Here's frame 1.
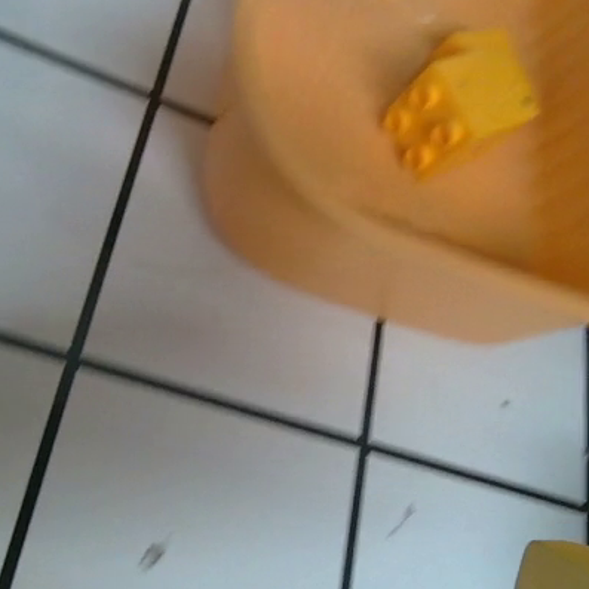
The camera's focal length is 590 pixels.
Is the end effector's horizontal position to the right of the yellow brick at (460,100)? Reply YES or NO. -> NO
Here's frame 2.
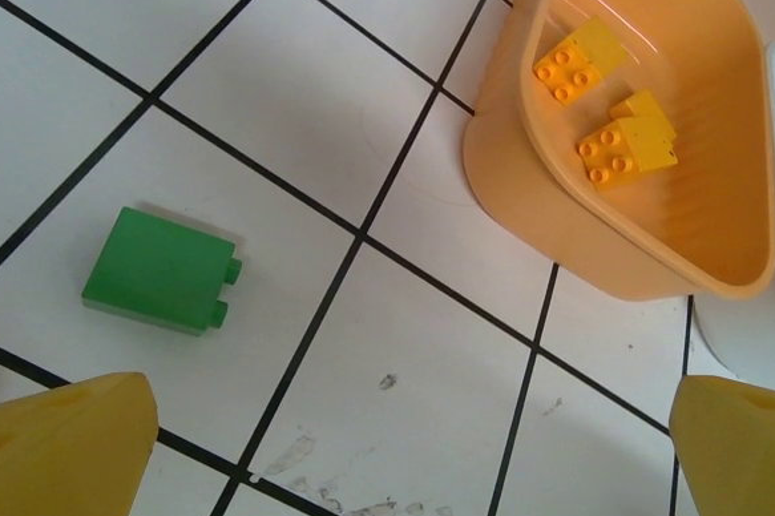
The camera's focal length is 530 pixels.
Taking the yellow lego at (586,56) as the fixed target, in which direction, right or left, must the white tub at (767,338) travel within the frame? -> left
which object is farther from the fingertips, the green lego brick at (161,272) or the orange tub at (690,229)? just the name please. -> the orange tub
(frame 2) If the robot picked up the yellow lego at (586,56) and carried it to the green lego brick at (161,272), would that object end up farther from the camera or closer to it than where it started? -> closer
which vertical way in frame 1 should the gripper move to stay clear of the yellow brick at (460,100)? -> down
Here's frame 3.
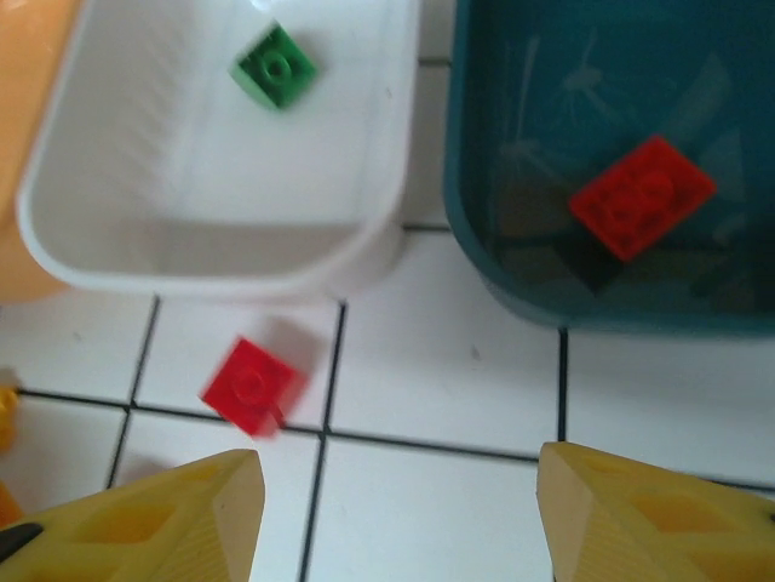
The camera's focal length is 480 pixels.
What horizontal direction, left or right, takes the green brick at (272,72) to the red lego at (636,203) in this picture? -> right
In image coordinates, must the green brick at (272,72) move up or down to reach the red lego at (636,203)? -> down
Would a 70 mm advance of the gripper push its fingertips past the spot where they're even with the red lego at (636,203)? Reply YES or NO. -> NO
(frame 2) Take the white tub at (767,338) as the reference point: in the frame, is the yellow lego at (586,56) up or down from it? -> up
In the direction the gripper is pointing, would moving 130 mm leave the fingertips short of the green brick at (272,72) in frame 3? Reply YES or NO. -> YES
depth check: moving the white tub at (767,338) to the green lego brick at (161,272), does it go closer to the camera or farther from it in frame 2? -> closer
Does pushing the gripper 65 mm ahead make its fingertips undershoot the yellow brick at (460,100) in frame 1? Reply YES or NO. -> YES
